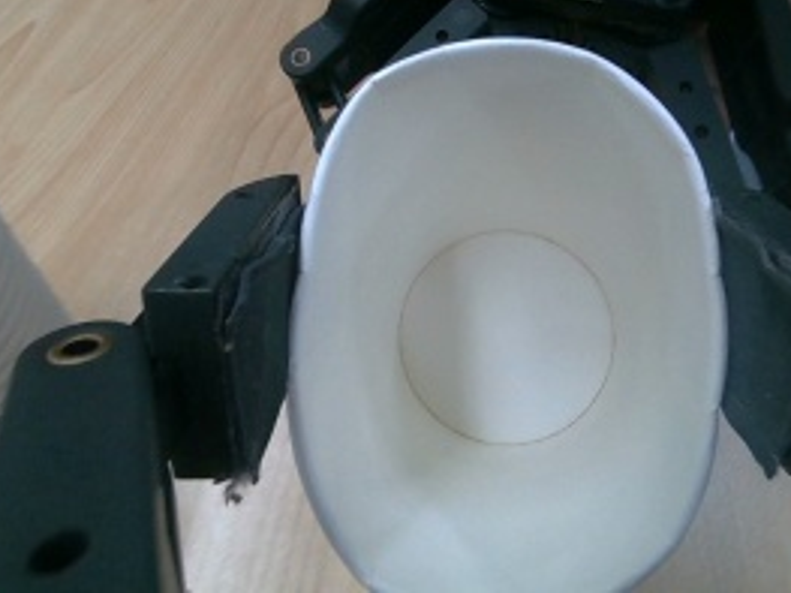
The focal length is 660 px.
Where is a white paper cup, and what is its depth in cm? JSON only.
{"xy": [509, 317], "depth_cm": 10.8}
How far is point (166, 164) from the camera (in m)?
0.304
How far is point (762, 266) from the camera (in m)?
0.074
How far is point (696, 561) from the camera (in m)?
0.207
